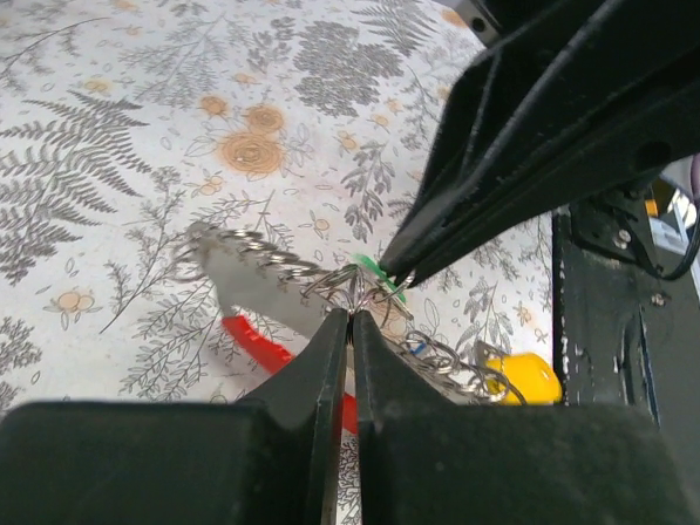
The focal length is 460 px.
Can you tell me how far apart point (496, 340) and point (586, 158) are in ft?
0.603

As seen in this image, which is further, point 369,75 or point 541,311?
point 369,75

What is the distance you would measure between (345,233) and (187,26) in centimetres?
24.9

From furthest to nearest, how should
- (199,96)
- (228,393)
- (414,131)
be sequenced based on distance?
(414,131), (199,96), (228,393)

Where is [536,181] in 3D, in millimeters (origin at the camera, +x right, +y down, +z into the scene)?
(51, -22, 123)

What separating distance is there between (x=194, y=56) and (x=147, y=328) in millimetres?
246

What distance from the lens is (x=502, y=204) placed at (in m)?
0.129

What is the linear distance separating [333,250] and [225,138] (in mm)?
117

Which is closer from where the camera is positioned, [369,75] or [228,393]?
[228,393]

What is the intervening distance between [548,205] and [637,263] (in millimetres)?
280

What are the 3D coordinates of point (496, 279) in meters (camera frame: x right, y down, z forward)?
(0.100, 0.012, 0.310)

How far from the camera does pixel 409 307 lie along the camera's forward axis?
0.915 feet

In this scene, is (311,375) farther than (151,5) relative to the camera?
No

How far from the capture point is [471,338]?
0.910ft

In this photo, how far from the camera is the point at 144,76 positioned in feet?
1.123

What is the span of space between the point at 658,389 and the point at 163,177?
343 mm

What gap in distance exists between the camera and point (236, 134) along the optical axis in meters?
0.330

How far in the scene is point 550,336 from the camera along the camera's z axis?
0.292 m

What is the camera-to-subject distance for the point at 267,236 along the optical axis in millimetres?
283

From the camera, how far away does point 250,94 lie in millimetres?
361

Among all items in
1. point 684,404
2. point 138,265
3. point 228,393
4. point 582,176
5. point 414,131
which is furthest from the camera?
point 414,131

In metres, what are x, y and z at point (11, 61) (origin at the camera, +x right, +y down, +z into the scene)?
(-0.235, -0.139, 0.318)

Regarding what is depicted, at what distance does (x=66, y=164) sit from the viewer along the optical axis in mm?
279
